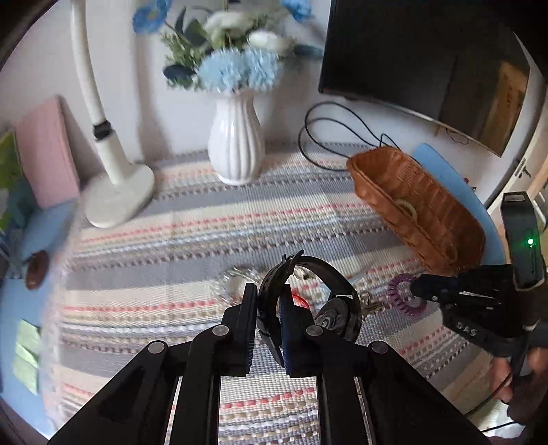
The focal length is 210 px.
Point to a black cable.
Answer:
(324, 147)

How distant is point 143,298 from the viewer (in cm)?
24.2

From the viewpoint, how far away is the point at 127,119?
31.7cm

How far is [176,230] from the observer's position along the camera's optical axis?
1.005 ft

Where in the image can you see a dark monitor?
[428, 51]

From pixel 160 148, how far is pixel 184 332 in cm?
38.4

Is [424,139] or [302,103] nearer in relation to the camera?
[302,103]

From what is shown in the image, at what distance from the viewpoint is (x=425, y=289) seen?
0.178m

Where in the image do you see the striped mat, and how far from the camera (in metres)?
(206, 219), 0.321 metres

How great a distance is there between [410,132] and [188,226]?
63.3 cm

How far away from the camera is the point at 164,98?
0.311 meters

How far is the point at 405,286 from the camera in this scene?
27.6cm

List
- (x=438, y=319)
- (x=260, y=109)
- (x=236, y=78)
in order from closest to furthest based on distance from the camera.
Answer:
1. (x=236, y=78)
2. (x=438, y=319)
3. (x=260, y=109)

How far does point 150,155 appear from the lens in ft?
1.331

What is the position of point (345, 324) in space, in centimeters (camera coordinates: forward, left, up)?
(11.6, -4.6, -5.6)

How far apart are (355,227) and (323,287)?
0.123 m

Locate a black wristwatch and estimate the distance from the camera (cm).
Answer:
(337,315), 12.5 cm

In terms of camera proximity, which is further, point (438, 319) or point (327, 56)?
point (438, 319)

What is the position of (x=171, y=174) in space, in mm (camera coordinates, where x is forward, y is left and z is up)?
(373, 195, 117)

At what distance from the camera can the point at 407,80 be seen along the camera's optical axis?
0.801 ft

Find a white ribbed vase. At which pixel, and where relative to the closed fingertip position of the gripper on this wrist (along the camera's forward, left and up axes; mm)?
(236, 144), offset (161, 49, 168)

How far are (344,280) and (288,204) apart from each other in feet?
0.749
